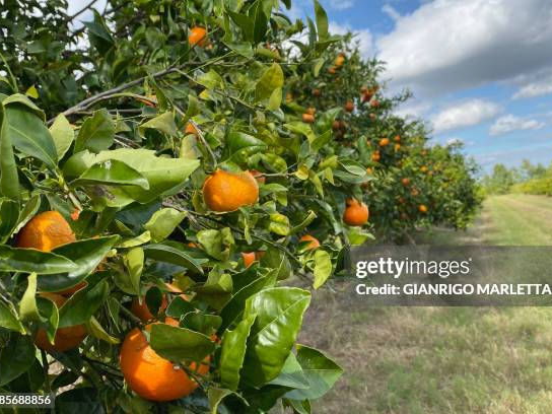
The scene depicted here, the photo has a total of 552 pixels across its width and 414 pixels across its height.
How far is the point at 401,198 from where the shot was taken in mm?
5495

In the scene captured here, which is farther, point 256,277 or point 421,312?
point 421,312

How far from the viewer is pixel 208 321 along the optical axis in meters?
0.54

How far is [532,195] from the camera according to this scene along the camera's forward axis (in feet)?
115

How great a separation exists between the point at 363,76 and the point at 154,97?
3.90 m

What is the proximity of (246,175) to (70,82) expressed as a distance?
2.86 feet

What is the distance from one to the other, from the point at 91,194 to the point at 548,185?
105 ft

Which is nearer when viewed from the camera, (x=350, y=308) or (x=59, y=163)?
(x=59, y=163)

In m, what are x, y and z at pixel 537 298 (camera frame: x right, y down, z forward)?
(2.72, 0.96, 5.18)

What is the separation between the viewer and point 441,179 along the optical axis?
7884 mm

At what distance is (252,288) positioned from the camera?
590mm

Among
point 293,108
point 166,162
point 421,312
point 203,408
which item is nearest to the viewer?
point 166,162

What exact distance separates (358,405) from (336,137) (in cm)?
198

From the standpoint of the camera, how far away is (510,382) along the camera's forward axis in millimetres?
2945

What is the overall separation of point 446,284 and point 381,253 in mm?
1425

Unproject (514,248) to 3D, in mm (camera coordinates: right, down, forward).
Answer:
(3940, 677, 8203)

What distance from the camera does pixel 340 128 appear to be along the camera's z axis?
12.3 ft

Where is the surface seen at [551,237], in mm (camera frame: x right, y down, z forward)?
(5599, 629, 10093)

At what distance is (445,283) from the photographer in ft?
16.4

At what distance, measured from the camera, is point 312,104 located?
418cm

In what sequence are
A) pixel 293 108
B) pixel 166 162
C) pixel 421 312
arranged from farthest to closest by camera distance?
1. pixel 421 312
2. pixel 293 108
3. pixel 166 162

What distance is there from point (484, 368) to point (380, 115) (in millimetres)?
2606

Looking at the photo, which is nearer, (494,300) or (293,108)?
(293,108)
